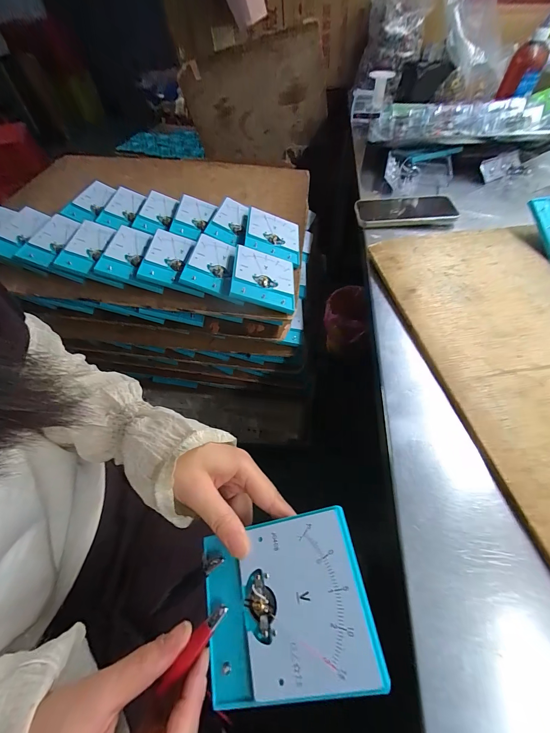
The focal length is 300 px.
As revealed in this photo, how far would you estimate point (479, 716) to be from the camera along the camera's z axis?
17.6cm

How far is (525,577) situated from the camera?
21.4 cm

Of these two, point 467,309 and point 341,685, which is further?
point 467,309

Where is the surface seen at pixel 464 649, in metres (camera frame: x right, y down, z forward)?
(0.124, 0.184, 0.195)

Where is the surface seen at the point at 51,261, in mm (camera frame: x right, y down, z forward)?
(-338, -158, 451)

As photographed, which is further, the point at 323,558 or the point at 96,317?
the point at 96,317

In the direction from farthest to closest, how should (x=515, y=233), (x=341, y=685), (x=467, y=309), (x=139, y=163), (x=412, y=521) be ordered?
(x=139, y=163)
(x=515, y=233)
(x=467, y=309)
(x=412, y=521)
(x=341, y=685)

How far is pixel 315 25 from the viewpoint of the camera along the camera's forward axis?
72.4 centimetres

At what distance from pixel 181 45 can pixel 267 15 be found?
0.836 ft

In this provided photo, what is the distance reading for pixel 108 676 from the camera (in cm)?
18.9

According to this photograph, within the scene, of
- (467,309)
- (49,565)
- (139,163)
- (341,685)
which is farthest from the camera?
(139,163)

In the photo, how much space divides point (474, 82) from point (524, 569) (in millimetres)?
1180

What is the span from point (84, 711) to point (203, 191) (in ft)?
2.578

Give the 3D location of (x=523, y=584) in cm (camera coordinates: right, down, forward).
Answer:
(17.6, 15.4, 21.2)

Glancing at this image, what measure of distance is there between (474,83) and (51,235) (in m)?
1.134

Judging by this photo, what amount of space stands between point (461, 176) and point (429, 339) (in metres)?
0.455

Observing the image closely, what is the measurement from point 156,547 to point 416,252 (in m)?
0.525

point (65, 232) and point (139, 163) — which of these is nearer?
point (65, 232)

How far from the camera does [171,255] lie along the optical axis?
47.3 cm

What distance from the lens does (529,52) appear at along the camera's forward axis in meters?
0.649

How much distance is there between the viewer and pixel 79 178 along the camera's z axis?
2.423ft

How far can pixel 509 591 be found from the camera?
0.690ft

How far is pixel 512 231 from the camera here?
448mm
